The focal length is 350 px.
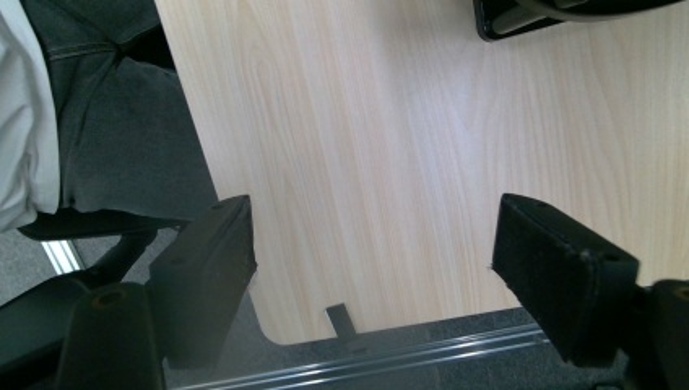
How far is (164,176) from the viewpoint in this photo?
413 millimetres

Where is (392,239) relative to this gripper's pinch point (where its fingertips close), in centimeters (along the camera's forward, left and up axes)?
(23.1, -3.8, -3.7)

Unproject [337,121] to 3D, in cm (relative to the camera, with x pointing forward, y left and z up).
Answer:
(31.4, 0.6, 6.5)

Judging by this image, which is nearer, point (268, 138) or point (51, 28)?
point (268, 138)

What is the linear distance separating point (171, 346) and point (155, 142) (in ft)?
1.293

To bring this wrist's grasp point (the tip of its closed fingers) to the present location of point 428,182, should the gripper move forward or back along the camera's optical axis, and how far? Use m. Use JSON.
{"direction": "forward", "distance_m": 0.214}

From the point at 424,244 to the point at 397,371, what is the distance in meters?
0.952

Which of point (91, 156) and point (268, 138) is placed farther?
point (91, 156)

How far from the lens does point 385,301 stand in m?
0.362

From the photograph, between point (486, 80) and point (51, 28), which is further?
point (51, 28)

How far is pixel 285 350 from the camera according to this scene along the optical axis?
1.162 metres

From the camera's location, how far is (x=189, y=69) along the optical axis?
0.306 metres

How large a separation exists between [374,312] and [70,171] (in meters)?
0.387

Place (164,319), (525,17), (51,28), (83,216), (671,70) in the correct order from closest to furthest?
(164,319)
(525,17)
(671,70)
(51,28)
(83,216)

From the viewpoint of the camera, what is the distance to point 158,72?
1.400ft

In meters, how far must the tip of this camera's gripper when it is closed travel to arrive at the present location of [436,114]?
0.223

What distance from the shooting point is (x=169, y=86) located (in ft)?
1.365

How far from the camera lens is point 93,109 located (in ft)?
1.321

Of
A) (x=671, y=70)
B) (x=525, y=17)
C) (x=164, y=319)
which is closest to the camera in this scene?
(x=164, y=319)

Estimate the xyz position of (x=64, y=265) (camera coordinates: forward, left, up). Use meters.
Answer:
(1.117, 0.892, -0.227)

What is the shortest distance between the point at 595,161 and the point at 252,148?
12.13 inches

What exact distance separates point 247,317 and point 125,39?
0.915 metres

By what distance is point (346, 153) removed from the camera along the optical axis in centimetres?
32.2

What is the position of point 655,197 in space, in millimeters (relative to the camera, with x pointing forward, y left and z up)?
(318, -283, -3)

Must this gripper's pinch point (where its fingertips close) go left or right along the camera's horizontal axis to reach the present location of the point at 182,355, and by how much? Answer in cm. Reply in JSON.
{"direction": "left", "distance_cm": 4.0}

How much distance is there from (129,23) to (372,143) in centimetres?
35.3

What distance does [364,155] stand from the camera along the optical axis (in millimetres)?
322
